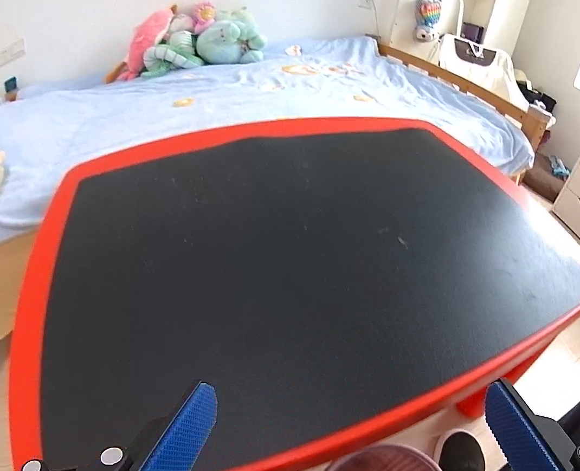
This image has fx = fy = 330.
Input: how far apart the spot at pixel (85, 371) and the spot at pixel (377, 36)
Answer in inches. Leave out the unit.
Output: 74.8
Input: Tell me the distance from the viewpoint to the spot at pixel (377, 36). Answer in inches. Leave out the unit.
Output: 61.3
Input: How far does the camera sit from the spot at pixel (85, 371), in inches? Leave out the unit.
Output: 8.8
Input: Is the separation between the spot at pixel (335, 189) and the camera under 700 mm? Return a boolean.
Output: True
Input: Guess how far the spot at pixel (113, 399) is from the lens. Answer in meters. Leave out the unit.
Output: 0.208
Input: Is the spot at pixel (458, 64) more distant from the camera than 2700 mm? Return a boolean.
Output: False
